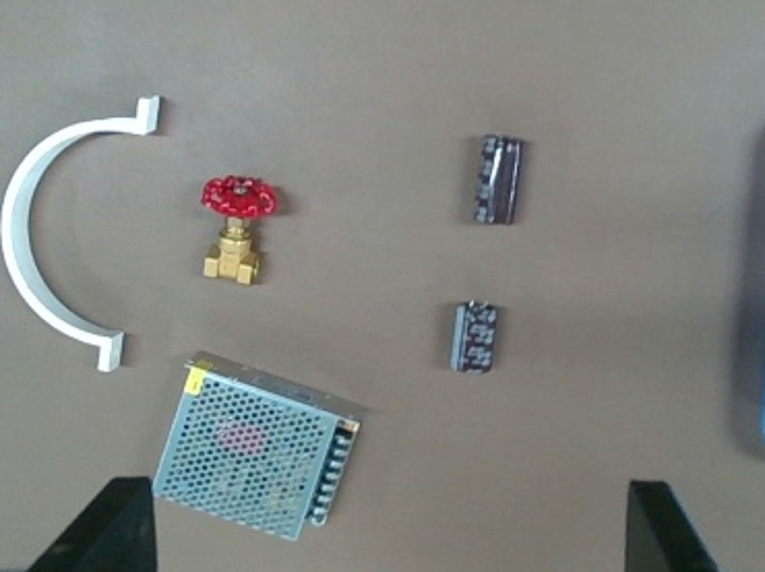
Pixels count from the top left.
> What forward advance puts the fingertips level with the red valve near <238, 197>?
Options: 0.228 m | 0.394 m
0.394 m
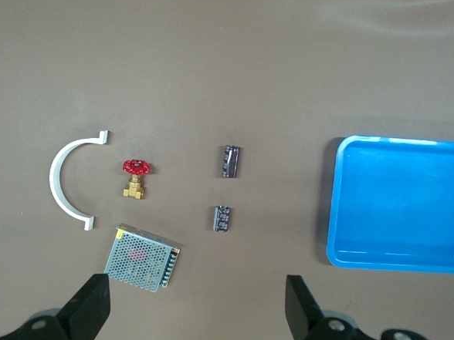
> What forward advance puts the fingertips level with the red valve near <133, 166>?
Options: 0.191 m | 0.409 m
0.409 m
